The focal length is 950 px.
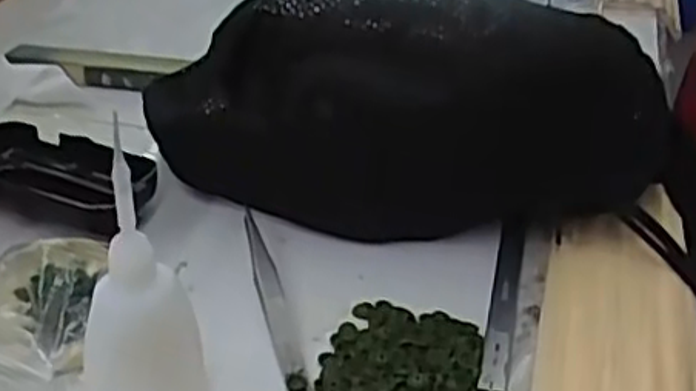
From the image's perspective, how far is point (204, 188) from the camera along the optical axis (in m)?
0.48

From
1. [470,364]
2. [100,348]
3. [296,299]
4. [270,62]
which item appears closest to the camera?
[100,348]

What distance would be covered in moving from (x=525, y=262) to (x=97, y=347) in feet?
0.67

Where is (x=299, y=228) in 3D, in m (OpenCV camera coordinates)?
(-0.024, 0.016, 0.462)

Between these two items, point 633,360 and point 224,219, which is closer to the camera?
point 633,360

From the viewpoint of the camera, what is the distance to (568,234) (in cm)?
45.5

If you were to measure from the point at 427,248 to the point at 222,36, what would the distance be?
0.15 meters

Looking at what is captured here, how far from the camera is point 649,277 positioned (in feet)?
1.43

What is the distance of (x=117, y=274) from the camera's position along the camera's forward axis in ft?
1.07

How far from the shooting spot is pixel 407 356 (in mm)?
383

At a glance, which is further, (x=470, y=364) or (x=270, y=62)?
(x=270, y=62)

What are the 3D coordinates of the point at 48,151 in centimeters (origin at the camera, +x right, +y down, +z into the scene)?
(-16.0, -2.3, 49.5)

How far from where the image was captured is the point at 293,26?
481mm

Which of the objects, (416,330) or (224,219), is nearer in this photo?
(416,330)

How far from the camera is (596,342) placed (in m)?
0.40

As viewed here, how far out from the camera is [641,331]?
411mm

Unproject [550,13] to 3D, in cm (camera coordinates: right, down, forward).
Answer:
(8.7, -7.9, 41.5)

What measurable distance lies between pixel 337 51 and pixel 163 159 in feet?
0.36

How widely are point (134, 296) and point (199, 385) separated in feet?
0.16

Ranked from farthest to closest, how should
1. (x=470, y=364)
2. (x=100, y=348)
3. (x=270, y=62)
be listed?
(x=270, y=62), (x=470, y=364), (x=100, y=348)

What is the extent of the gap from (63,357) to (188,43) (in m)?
0.64

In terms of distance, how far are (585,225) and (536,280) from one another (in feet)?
0.15

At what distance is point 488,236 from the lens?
1.476ft
